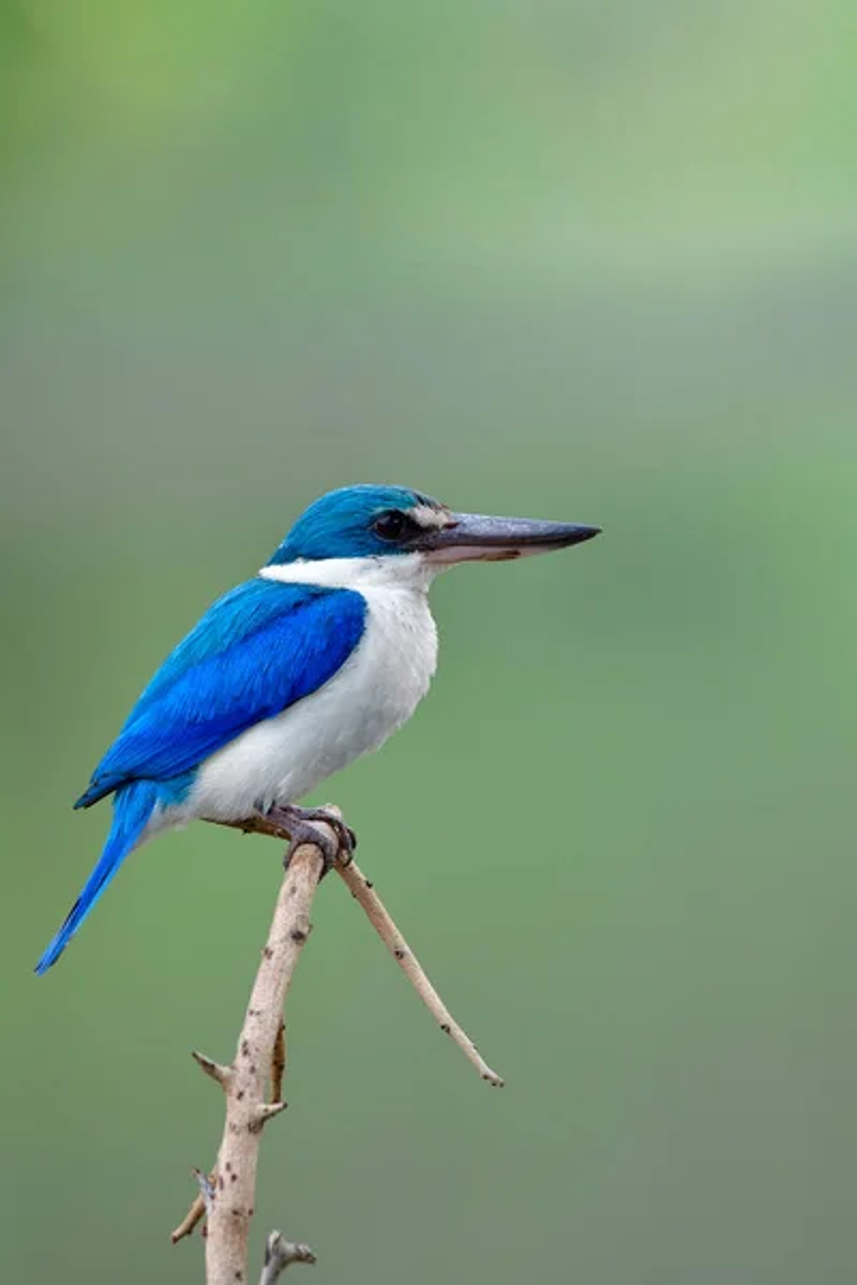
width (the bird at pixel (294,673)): 6.7 cm
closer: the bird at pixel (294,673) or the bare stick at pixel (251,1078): the bare stick
